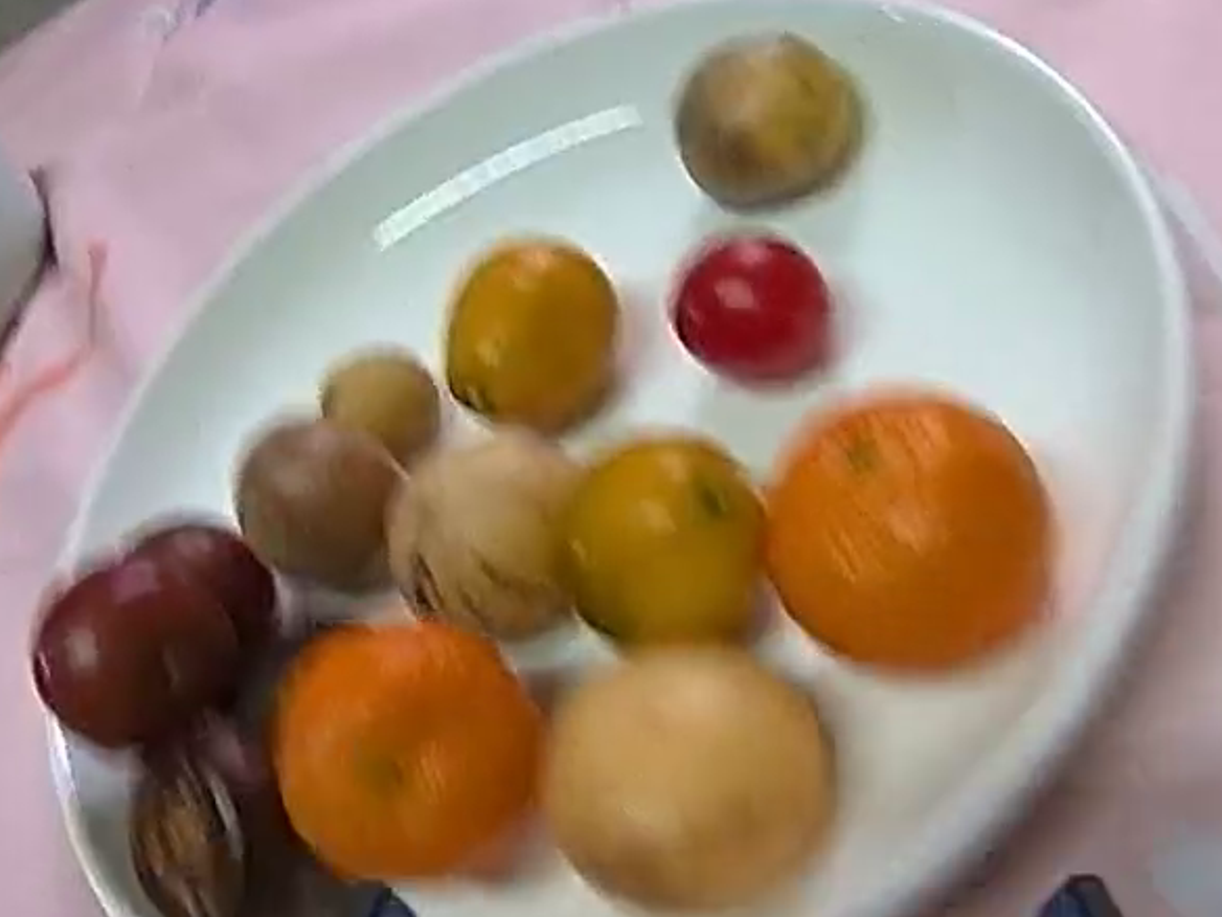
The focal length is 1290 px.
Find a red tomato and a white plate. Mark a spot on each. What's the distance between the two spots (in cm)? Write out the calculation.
Red tomato: at (745, 304), depth: about 24.8 cm
White plate: at (988, 248), depth: about 25.8 cm
Offset across the image: about 5.3 cm
Depth offset = 25.8 - 24.8 = 1.0 cm
Total distance = sqrt(offset across the image^2 + depth offset^2) = sqrt(5.3^2 + 1.0^2) = 5.4 cm
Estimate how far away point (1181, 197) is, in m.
0.252
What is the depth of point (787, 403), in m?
0.262
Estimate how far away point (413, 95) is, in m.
0.373
